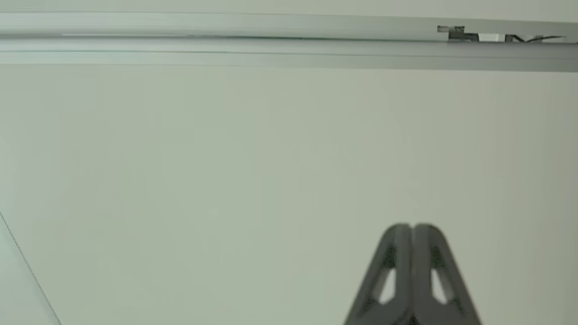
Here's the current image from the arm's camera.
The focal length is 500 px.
> Find the distance between point (318, 250) and the camera. Report lengths in cm. Number only.
88.0
> Find the distance between point (275, 127) and the camera. Report lengths in cm. Number only.
77.6
> Find the distance between point (360, 73) and the camera. Report lengths in cm. Number only.
70.1
> Find the distance between point (35, 151) and the camera. Report lengths in cm. Number only.
90.4
> Find the distance between point (552, 144) and the camera. Report lengths in cm. Number only.
67.4
